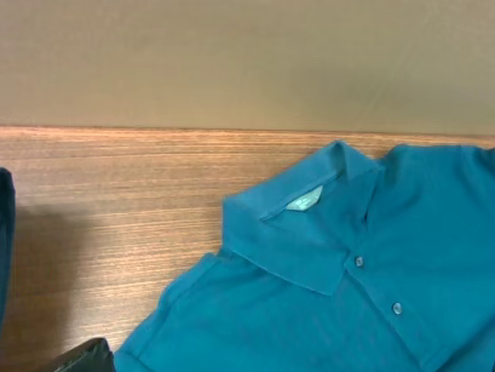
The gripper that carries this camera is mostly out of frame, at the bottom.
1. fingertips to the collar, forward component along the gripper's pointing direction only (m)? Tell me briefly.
Roughly 0.267 meters ahead of the tips.
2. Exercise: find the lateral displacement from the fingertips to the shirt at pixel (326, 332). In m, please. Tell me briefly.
About 0.019 meters right.
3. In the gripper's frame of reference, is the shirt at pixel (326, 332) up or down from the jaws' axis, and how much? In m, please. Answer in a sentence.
It's 0.188 meters down.
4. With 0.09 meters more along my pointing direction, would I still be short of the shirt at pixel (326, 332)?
yes
